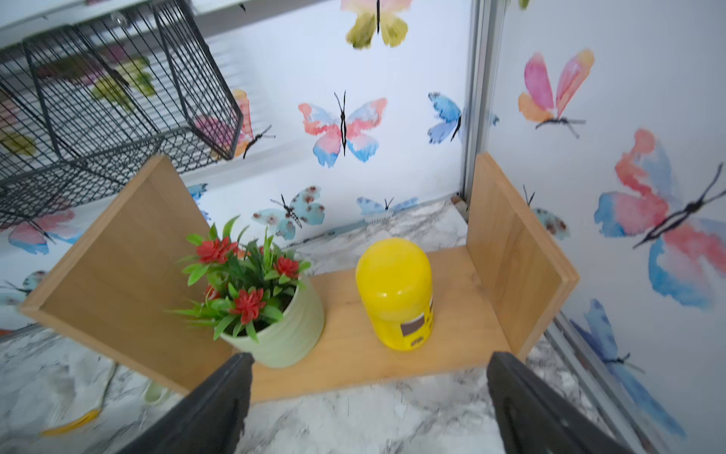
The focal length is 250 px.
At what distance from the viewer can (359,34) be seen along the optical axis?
1.155 ft

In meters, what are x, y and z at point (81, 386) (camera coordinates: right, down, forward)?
(-0.442, 0.234, 0.397)

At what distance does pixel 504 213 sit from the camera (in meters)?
0.234

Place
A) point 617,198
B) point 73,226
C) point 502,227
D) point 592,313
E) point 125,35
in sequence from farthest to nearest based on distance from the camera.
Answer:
1. point 73,226
2. point 592,313
3. point 125,35
4. point 617,198
5. point 502,227

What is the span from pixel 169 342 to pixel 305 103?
33.5cm

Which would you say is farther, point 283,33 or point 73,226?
point 73,226

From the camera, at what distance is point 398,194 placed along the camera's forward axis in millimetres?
533

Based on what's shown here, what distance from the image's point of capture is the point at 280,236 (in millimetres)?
558

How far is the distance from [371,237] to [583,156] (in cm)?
34.4

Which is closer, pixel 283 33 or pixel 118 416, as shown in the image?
pixel 283 33

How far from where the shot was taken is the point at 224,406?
7.7 centimetres

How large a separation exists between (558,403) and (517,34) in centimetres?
43.2

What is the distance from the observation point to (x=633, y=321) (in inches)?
11.31

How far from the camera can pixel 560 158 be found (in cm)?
32.4

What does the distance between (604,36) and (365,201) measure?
1.266ft

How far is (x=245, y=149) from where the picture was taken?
43.1 centimetres

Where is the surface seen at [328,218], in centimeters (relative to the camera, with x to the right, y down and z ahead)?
(-7.5, -1.5, 54.6)

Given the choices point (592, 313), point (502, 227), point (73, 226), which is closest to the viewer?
point (502, 227)

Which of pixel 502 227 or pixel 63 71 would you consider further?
pixel 63 71

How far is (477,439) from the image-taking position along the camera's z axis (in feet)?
0.941

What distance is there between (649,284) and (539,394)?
1.016ft

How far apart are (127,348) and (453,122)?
502mm

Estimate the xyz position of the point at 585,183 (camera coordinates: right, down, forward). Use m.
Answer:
(0.262, -0.047, 0.300)
